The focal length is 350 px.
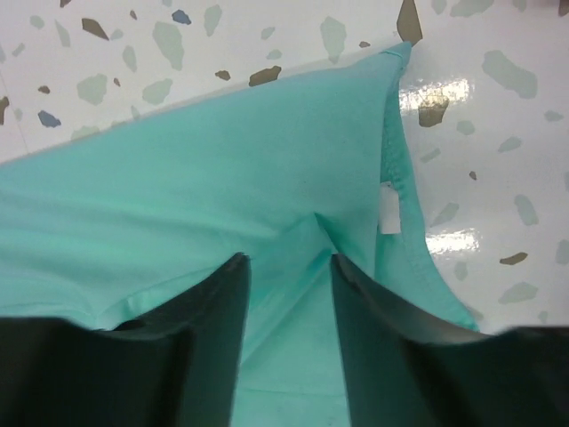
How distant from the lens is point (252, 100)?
0.633 feet

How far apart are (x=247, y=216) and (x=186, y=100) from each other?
0.252 feet

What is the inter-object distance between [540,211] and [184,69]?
21.3cm

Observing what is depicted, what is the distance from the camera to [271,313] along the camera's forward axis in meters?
0.219

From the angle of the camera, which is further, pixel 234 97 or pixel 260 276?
pixel 260 276

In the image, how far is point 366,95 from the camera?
180 mm

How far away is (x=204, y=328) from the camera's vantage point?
0.074 m

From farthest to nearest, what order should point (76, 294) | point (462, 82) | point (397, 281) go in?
1. point (76, 294)
2. point (397, 281)
3. point (462, 82)

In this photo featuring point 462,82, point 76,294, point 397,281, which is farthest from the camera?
point 76,294

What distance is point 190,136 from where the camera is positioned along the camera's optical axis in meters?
0.205

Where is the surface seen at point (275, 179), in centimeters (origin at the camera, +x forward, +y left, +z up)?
(20.4, 1.0, 2.3)

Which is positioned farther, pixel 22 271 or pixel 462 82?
pixel 22 271

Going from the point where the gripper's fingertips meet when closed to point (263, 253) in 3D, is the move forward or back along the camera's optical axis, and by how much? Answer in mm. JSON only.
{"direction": "forward", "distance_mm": 65}

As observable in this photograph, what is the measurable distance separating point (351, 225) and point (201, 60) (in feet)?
0.415

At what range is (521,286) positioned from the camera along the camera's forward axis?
199 millimetres

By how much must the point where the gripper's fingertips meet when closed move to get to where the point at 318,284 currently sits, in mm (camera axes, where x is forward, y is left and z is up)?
(64, -18, -22)

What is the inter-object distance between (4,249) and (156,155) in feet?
0.482

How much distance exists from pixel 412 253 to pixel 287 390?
0.123 m

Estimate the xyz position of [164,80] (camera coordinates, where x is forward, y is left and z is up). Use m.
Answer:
(0.202, 0.074, 0.080)

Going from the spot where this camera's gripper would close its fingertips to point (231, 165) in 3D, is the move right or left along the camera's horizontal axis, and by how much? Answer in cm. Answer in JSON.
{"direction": "left", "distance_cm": 3.4}

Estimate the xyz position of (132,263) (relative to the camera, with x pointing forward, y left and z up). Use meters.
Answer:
(0.235, 0.108, -0.030)

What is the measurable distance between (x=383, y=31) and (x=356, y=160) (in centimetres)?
6.6

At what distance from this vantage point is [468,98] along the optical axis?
17.9cm

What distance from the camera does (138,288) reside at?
0.237 metres

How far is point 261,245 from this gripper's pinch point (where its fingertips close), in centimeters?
6.7

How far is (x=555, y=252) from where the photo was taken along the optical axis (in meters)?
0.192

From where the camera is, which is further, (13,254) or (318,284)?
(13,254)
